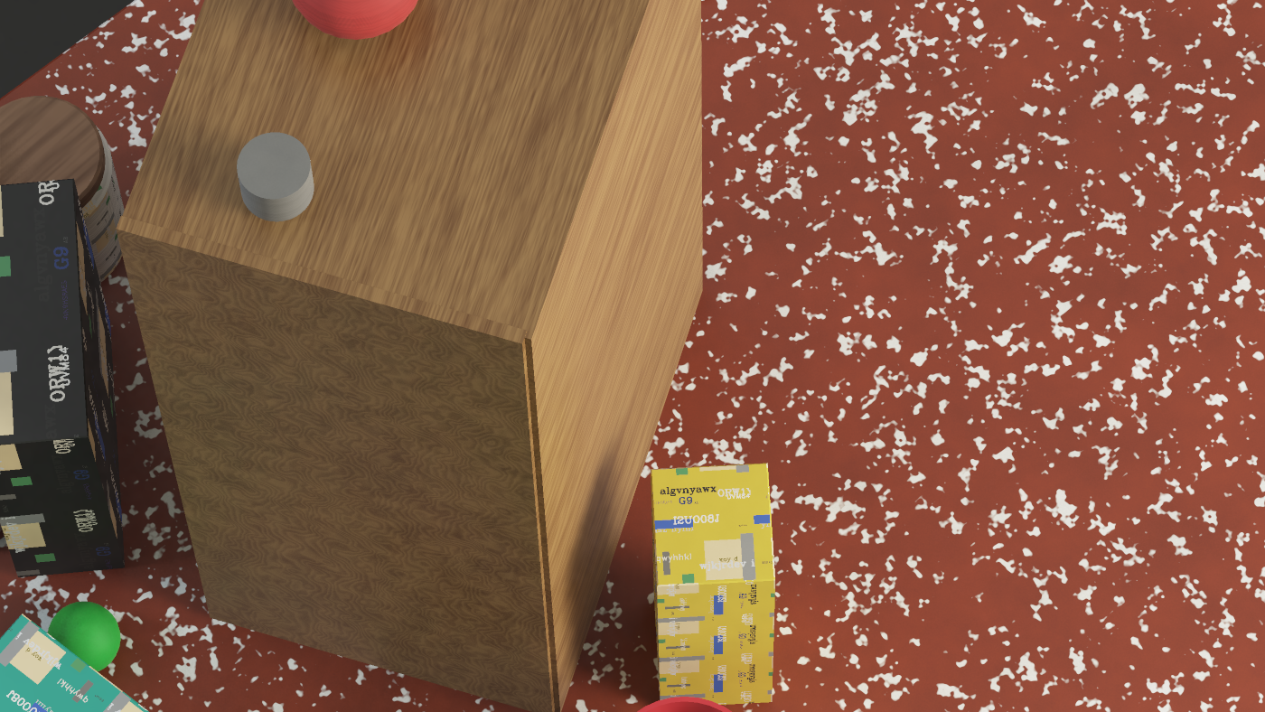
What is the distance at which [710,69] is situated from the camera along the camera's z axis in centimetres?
341.8

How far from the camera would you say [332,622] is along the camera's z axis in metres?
3.220

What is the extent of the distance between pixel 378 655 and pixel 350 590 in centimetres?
10.0

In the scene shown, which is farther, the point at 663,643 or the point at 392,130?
the point at 663,643

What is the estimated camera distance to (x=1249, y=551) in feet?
10.792

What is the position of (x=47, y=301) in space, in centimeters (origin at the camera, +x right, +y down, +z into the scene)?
(-33.0, -3.1, 313.7)

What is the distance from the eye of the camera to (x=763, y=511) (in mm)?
3085

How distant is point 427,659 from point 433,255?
1.705 feet

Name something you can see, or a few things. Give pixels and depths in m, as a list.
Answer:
- cylinder (275,176): 2.748 m
- ball (88,632): 3.235 m

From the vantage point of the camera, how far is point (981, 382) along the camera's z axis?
333.4cm

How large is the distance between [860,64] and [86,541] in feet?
1.863

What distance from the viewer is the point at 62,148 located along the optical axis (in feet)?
10.731

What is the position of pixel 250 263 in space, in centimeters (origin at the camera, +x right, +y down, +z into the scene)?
(-19.0, -4.6, 275.9)

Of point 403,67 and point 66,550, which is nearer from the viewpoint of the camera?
point 403,67

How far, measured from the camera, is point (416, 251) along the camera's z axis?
276.1 centimetres

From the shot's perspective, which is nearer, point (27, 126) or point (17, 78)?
point (27, 126)

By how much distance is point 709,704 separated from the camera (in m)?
3.150

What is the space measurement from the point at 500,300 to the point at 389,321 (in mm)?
59
